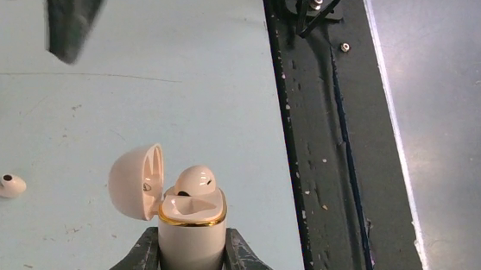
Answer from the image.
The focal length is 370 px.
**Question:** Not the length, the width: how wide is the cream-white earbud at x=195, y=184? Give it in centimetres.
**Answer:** I'd say 1.3cm.

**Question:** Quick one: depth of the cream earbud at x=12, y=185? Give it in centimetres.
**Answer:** 25.8cm.

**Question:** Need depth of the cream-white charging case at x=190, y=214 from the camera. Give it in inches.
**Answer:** That's 4.6in.

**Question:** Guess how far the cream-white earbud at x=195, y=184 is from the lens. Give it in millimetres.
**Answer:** The camera is 121mm from the cream-white earbud at x=195, y=184.

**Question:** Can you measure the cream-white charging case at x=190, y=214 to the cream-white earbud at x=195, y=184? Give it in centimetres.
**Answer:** approx 1.1cm

